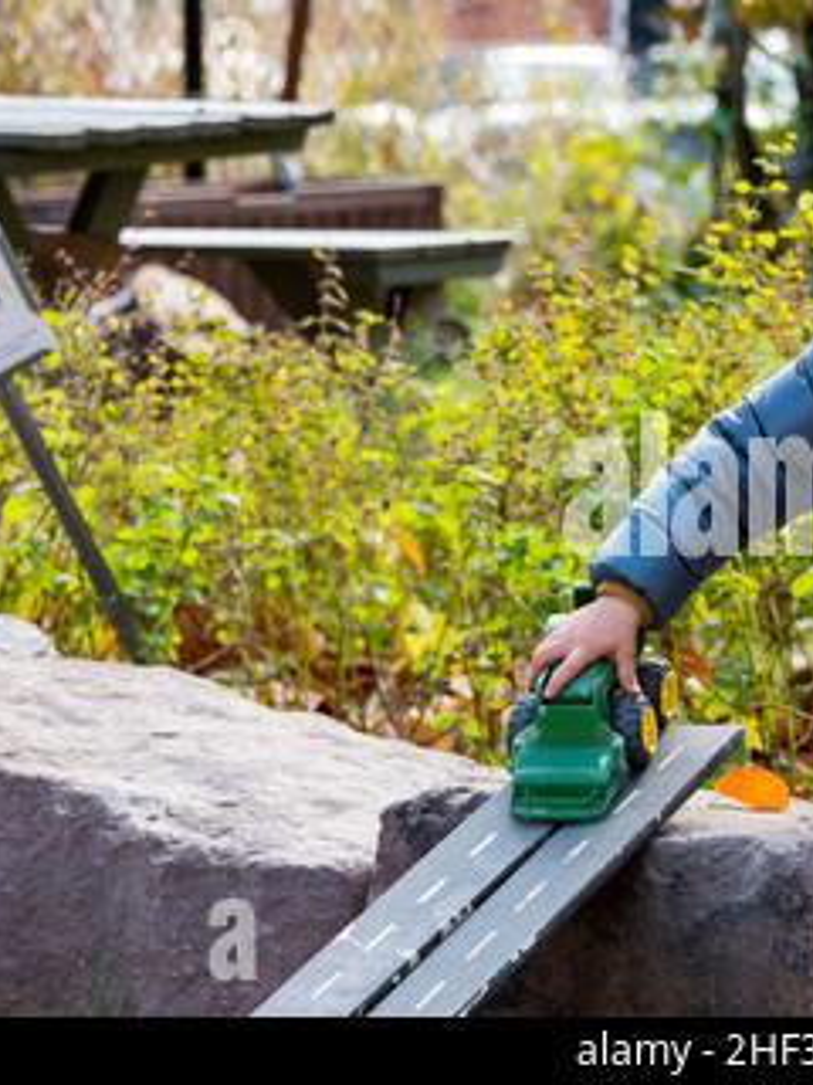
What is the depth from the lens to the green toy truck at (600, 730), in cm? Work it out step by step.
Edges: (596, 662), (596, 820)
Real span across the line of sight ≈ 16.2 cm
Span in the image = 820 − 662 = 158 px
Focal length ≈ 3040 px
Depth = focal length × real span ÷ span in the image = 3040 × 16.2 ÷ 158 = 311.7 cm
